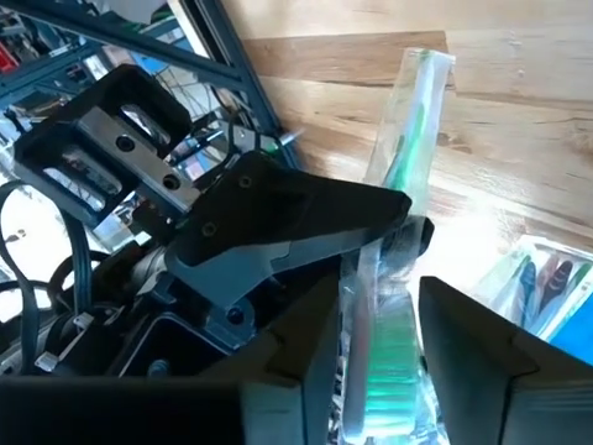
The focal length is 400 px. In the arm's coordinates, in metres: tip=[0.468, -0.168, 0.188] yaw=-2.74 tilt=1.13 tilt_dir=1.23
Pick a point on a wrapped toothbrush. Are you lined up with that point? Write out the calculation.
Wrapped toothbrush: at (378, 340)
Spot straight below the gripper: (388, 295)
Offset right in the image: about 0.008 m, after correcting for the viewing angle (in raw pixels, the point is left of the landing spot)
Offset up in the image: about -0.004 m
Image right, in the arm's axes = (cos(yaw), sin(yaw)) = (cos(-2.74), sin(-2.74)) = (-0.920, -0.391)
Image up, in the arm's axes = (-sin(yaw), cos(yaw)) = (0.391, -0.920)
Move = offset right * image right + offset up * image up = 0.008 * (-0.920, -0.391) + (-0.004) * (0.391, -0.920) = (-0.009, 0.001) m
Target = tip + move = (0.468, -0.168) + (-0.009, 0.001) = (0.459, -0.167) m
Length of the move = sqrt((-0.009)^2 + 0.001^2) = 0.009 m
Lined up (within 0.02 m)? 0.009 < 0.02, so yes
